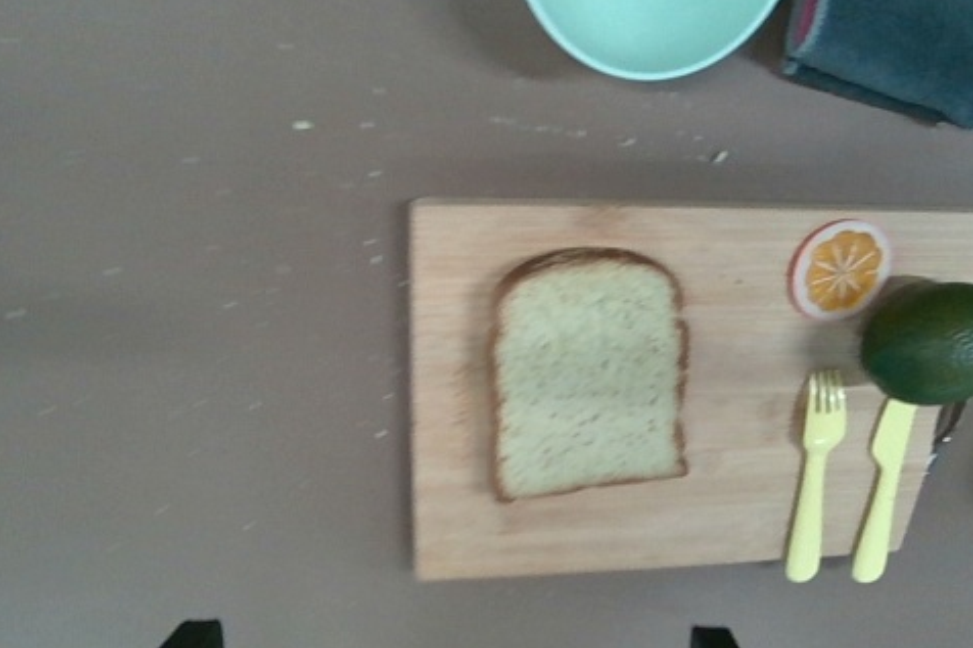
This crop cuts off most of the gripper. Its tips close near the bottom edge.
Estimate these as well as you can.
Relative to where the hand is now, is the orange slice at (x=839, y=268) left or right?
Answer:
right
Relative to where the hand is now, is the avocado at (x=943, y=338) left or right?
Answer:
right
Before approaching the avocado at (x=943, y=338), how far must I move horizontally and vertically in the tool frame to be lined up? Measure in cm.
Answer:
right 22.9 cm, up 4.2 cm
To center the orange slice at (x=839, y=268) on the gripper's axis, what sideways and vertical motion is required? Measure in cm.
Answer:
right 18.9 cm, up 7.6 cm
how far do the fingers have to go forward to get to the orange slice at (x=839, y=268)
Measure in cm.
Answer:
27.4 cm
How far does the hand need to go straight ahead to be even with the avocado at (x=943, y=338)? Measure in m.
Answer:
0.238 m
